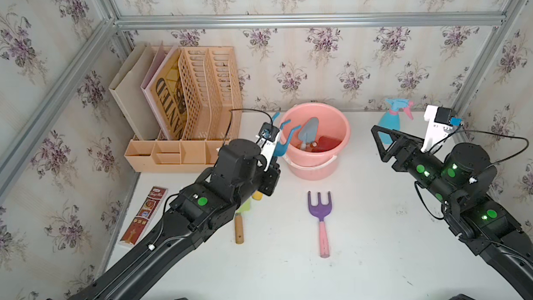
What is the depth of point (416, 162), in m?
0.59
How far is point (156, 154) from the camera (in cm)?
101.5
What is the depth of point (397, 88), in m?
1.20
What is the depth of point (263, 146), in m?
0.61
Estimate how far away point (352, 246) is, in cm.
89.1
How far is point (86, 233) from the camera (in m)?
0.86
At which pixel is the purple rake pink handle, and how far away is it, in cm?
(321, 209), 95.4 cm
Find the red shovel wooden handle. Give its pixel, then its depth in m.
(324, 143), 0.996 m
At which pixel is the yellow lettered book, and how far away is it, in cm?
(168, 93), 97.1 cm
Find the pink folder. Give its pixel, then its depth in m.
(161, 59), 0.950 m
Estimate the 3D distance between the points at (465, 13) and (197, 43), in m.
0.87
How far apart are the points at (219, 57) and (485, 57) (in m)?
0.91
